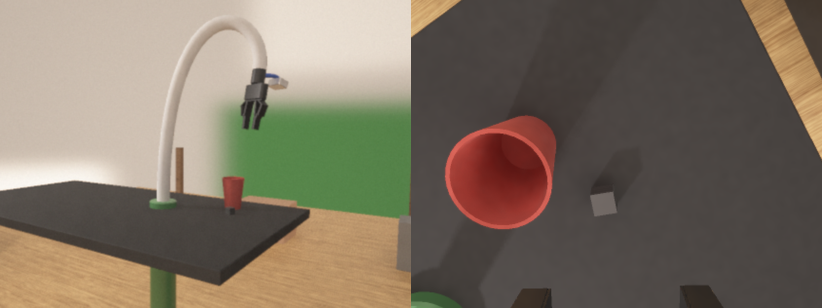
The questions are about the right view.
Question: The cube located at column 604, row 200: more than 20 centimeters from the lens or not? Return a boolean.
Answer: true

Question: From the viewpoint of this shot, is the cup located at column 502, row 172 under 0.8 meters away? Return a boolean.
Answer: true

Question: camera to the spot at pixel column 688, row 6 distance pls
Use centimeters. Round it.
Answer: 37 centimeters.

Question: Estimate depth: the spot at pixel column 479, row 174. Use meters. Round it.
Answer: I'd say 0.35 meters.

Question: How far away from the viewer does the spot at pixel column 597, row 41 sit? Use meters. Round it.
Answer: Close to 0.38 meters.

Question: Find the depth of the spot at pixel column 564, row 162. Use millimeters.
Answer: It's 410 millimeters away.

